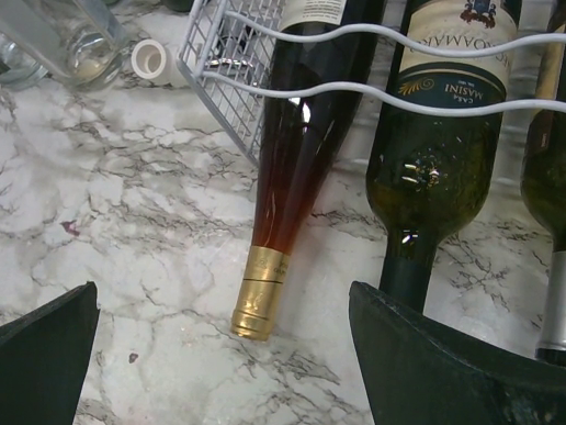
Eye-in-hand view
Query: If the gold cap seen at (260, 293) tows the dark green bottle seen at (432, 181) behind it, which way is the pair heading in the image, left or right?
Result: left
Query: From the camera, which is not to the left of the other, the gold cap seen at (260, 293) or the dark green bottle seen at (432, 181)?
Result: the dark green bottle
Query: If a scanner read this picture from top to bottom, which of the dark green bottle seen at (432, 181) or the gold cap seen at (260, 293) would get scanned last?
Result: the gold cap
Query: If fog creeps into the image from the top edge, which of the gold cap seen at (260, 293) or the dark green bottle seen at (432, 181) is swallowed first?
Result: the dark green bottle
